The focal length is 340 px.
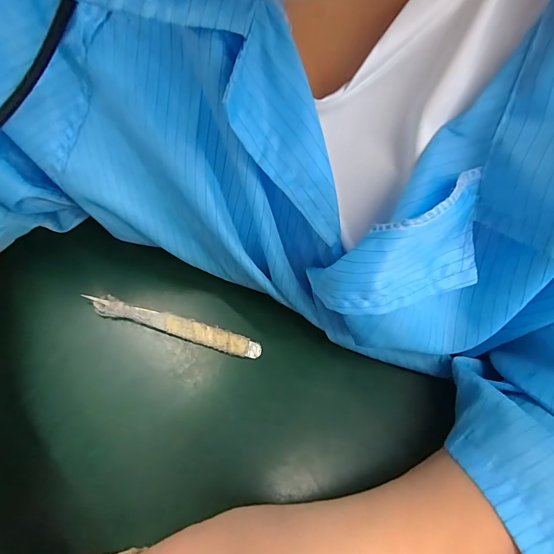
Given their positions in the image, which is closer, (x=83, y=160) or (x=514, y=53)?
(x=514, y=53)

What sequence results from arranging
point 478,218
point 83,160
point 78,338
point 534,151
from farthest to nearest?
point 78,338 > point 83,160 > point 478,218 > point 534,151

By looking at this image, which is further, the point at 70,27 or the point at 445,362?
the point at 445,362

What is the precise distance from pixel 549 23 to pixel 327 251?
117 mm

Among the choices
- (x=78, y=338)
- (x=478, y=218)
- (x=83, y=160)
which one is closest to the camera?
(x=478, y=218)

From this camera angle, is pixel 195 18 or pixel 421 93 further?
pixel 421 93

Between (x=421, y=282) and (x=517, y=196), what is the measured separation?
5.0 cm

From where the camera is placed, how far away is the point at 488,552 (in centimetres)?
12.8

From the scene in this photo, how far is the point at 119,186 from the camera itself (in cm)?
21.1

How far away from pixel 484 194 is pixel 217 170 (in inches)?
5.01

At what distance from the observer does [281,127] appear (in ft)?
0.483

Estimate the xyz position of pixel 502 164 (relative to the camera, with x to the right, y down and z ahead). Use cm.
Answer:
(9.2, -4.6, 14.0)

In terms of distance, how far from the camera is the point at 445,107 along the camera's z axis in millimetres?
148

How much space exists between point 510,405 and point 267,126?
16.9 centimetres

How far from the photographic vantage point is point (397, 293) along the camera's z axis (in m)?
0.155

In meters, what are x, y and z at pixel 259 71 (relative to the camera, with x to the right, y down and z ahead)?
(-0.007, -0.084, 0.139)

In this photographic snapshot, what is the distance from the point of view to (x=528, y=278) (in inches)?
5.89

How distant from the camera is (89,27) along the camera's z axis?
6.35 inches

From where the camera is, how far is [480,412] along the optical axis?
169 mm

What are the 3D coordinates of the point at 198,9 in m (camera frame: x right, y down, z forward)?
(-0.030, -0.102, 0.131)

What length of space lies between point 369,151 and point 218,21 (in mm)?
87

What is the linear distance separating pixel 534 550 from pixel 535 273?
10.8 centimetres

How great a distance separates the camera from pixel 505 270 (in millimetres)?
157
